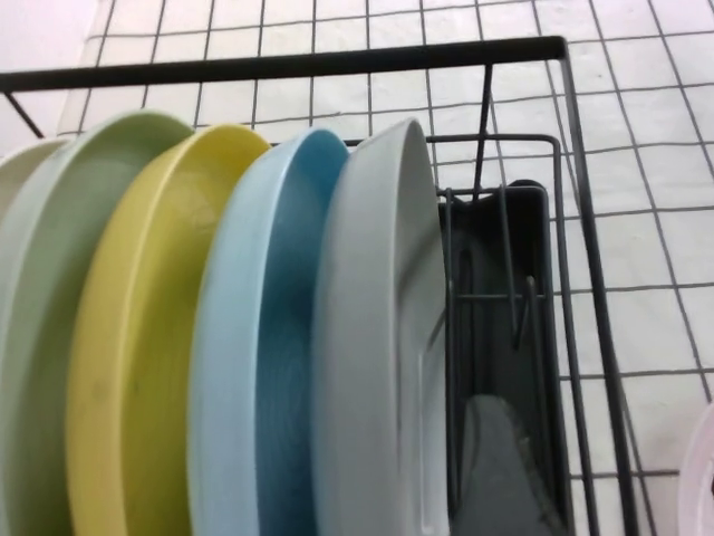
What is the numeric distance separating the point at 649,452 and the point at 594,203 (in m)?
0.15

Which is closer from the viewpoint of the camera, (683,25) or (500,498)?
(500,498)

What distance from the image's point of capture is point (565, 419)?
0.33 metres

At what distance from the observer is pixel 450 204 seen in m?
0.38

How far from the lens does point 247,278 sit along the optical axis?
0.16 meters

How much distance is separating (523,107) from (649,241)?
0.423 feet

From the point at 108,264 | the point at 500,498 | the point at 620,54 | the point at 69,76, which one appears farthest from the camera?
the point at 620,54

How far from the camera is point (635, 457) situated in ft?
1.04

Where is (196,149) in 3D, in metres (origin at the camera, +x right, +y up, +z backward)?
(-0.047, 0.036, -0.195)

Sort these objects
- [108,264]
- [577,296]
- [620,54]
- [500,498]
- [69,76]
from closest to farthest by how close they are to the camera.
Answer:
[500,498]
[108,264]
[69,76]
[577,296]
[620,54]

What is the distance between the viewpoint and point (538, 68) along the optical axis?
474 mm

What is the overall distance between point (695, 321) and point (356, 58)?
0.714 feet

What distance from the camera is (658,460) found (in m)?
0.32

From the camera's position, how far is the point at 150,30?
55.2 cm

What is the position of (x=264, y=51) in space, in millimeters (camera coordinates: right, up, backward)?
(-73, 170, -521)

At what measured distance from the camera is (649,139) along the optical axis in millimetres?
426

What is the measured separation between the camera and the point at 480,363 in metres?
0.34

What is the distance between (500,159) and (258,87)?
0.618 ft

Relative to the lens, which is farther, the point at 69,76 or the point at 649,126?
the point at 649,126

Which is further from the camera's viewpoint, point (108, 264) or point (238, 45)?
point (238, 45)

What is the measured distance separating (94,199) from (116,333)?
0.175ft

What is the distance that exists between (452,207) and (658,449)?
16.7 cm

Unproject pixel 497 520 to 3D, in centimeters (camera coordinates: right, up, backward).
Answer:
(1.5, -2.7, -7.5)
